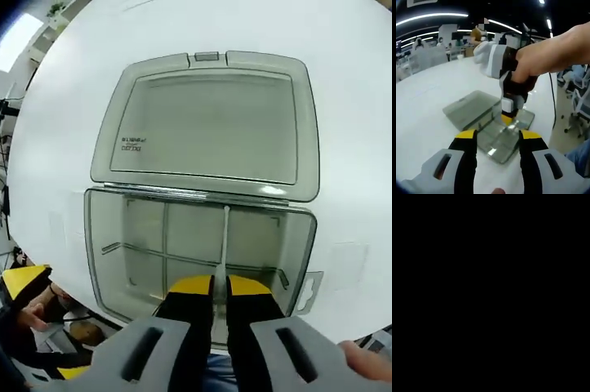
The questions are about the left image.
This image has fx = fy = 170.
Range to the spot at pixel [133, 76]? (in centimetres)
approximately 13.0 centimetres
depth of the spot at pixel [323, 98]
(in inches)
approximately 4.4 inches
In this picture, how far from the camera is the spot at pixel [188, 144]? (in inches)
approximately 5.0 inches
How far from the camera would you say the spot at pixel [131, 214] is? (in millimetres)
approximately 159 millimetres
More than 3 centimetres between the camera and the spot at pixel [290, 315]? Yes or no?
yes
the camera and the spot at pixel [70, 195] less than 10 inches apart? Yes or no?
yes
